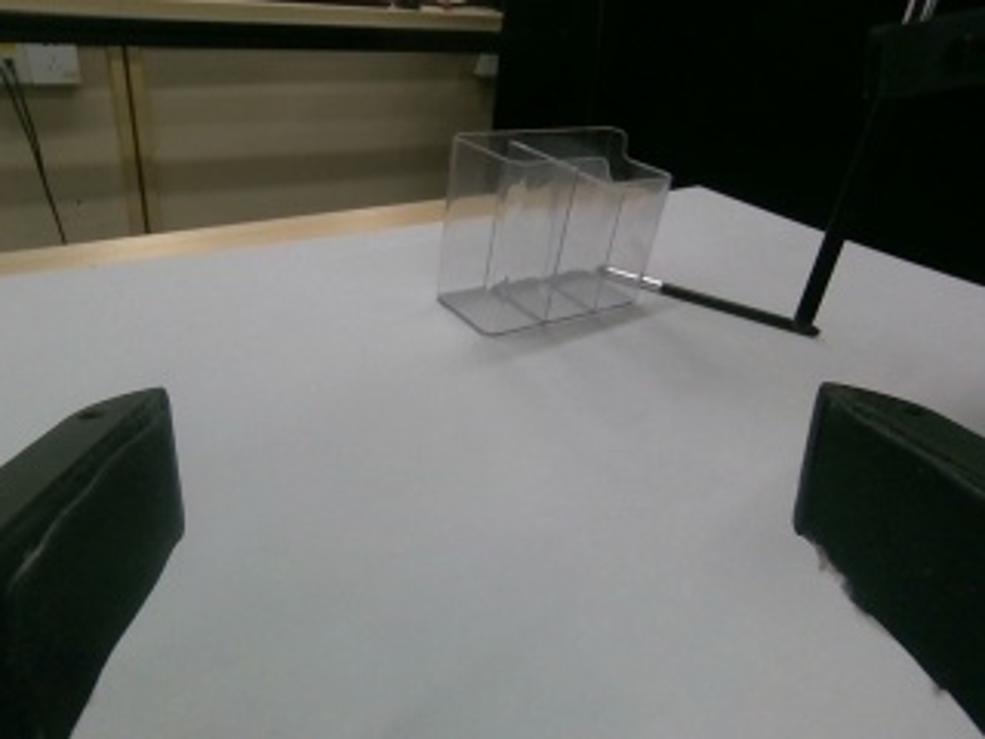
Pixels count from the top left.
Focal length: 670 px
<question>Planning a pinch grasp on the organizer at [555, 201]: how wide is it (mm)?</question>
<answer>131 mm</answer>
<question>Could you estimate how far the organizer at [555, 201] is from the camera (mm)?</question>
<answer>354 mm</answer>
